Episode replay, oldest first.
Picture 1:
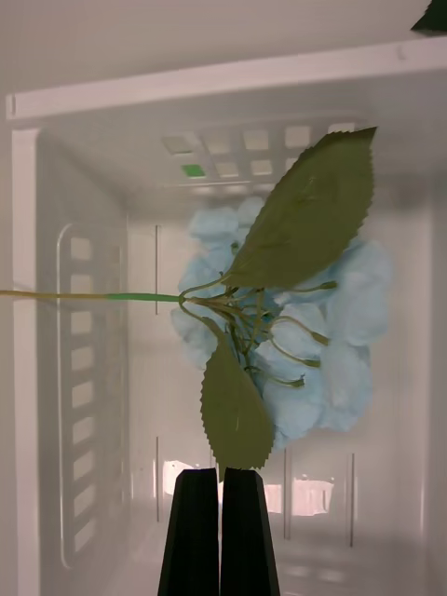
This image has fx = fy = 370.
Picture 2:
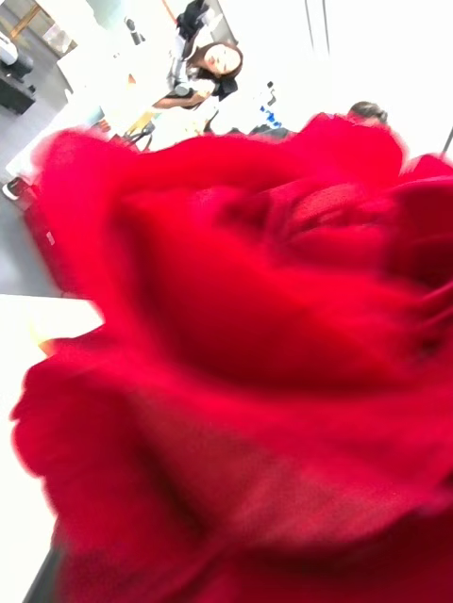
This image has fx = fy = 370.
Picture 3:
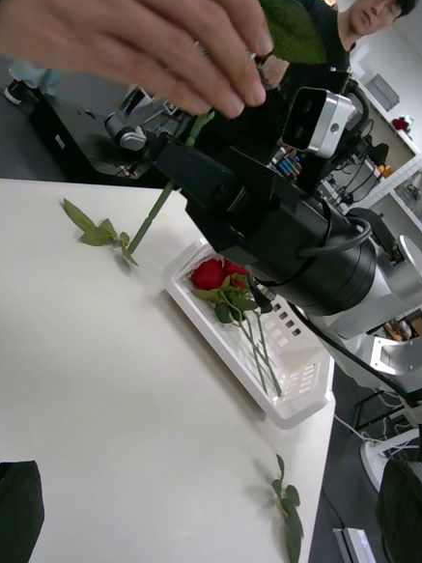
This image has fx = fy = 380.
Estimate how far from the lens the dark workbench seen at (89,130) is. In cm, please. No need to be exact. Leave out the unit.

229

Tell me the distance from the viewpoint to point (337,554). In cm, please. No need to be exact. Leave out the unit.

185

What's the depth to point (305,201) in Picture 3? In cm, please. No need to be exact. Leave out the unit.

29

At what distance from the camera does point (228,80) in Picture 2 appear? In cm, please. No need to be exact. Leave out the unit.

210

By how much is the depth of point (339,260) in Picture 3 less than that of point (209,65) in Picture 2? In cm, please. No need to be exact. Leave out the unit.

175

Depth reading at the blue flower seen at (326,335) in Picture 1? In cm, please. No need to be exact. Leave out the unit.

19

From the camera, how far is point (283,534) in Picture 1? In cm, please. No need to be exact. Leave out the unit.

29

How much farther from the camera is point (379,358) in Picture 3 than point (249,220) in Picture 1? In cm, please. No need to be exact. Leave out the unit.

13

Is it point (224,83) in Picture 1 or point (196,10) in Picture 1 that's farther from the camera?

point (196,10) in Picture 1

